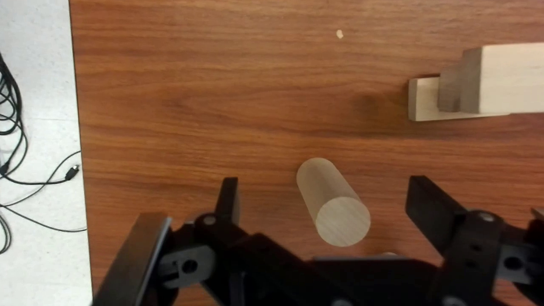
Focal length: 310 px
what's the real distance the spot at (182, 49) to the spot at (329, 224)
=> 16 centimeters
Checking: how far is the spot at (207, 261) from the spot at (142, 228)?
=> 3 centimeters
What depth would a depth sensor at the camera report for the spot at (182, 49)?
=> 23 centimeters
